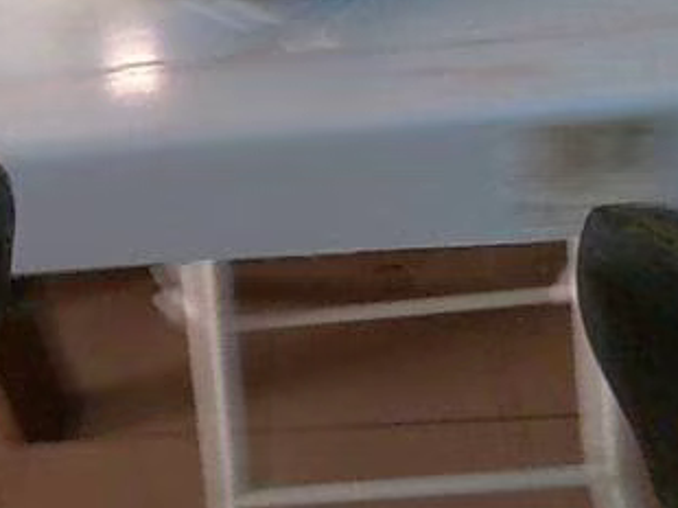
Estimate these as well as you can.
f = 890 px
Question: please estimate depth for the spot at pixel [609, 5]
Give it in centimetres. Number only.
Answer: 25.4

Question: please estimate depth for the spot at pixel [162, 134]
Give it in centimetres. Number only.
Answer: 22.0

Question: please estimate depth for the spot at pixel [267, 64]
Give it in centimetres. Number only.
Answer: 24.1

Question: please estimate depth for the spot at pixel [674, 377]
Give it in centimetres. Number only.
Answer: 8.8

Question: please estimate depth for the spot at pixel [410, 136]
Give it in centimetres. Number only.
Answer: 21.9

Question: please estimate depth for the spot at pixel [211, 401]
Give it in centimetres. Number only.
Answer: 78.2

